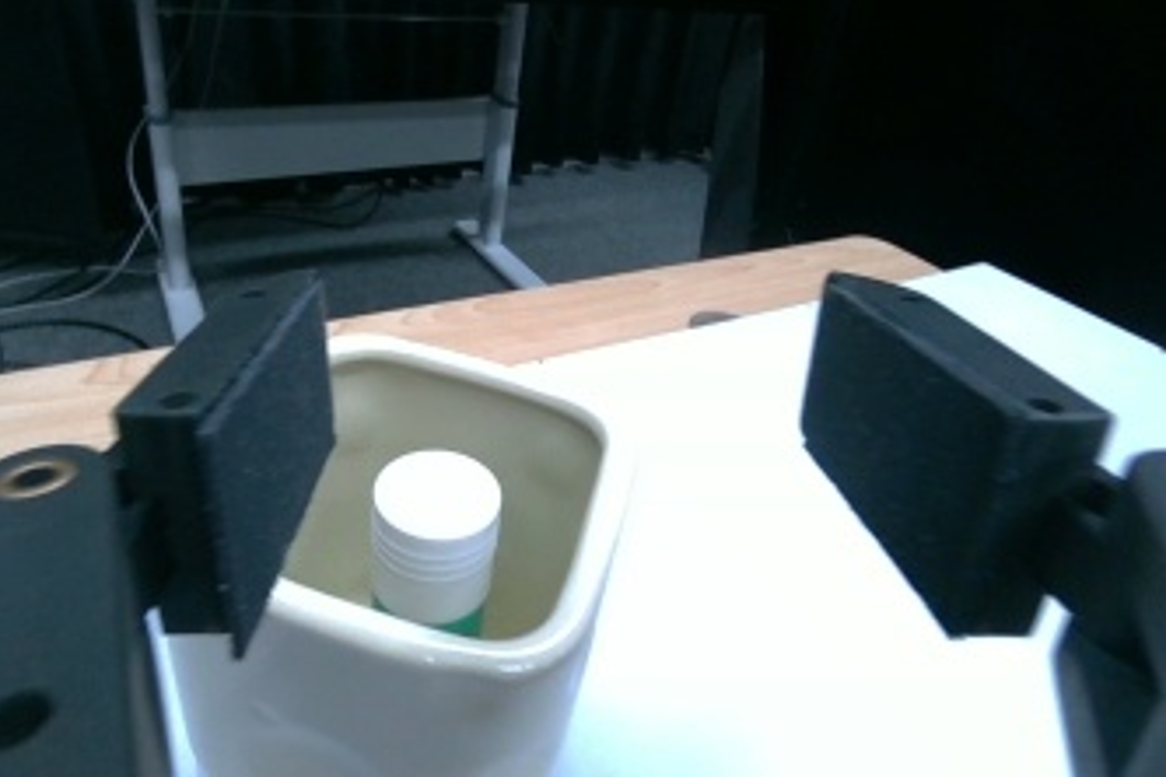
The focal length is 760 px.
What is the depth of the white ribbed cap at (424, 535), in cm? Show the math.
True span ≈ 2.5 cm
Edges: (372, 525), (496, 550)
Apparent span = √((496 − 372)² + (550 − 525)²) = 126 px
Distance = focal length × true span ÷ apparent span = 760 × 2.5 ÷ 126 = 15.1 cm
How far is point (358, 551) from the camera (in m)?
0.21
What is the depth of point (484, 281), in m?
1.81
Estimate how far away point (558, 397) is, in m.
0.18
